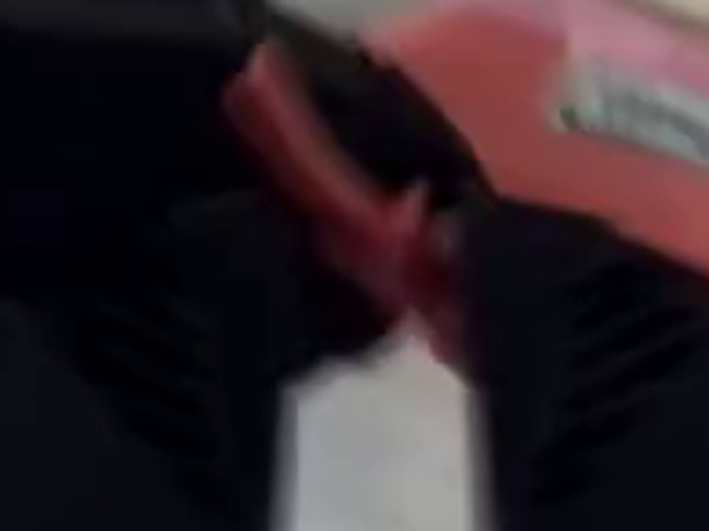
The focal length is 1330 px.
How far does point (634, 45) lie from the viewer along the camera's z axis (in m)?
0.258

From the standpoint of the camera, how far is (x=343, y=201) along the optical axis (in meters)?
0.202

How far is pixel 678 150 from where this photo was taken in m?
0.249

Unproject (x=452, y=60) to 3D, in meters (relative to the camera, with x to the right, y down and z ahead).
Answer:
(0.019, -0.040, 0.258)

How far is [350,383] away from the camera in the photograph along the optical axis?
341 millimetres

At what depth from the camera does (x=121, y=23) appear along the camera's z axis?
0.176 metres

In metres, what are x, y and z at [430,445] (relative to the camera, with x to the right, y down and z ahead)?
(0.019, 0.045, 0.339)

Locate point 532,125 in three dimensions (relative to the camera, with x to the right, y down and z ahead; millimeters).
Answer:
(34, -26, 249)

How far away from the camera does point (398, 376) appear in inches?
13.22

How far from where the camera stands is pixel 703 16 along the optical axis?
0.920 feet

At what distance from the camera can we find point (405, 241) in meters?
0.211

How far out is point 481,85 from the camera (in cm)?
25.4
